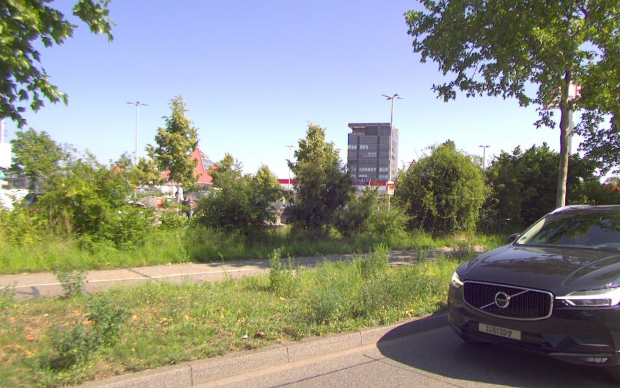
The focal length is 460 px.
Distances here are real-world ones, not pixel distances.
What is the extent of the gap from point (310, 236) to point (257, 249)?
2724 mm

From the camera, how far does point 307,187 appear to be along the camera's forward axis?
17219mm

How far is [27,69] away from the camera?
5.41m

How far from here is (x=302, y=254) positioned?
14353mm

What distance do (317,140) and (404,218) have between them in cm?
860

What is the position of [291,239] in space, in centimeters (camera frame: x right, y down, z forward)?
(-61, 149, 1587)

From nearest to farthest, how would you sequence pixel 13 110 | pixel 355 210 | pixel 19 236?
1. pixel 13 110
2. pixel 19 236
3. pixel 355 210

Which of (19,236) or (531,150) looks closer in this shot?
(19,236)

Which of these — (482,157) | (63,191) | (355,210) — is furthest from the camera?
(482,157)

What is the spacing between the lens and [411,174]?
67.8 feet

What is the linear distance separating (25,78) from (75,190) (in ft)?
21.6

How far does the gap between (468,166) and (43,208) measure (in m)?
15.0

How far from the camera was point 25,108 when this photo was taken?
6.35 metres

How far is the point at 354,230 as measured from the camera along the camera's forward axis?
59.6ft

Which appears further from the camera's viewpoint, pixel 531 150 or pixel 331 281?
pixel 531 150

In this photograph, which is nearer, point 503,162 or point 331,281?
point 331,281

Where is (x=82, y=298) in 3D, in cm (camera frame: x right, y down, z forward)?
(-334, 148, 700)

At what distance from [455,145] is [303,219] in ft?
26.8

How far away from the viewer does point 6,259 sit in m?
10.4

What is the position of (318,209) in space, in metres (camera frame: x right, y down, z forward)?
(0.33, 0.55, 16.80)

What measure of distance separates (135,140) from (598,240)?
55.5 meters

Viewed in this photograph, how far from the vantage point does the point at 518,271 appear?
4297 millimetres

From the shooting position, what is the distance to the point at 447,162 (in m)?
19.6
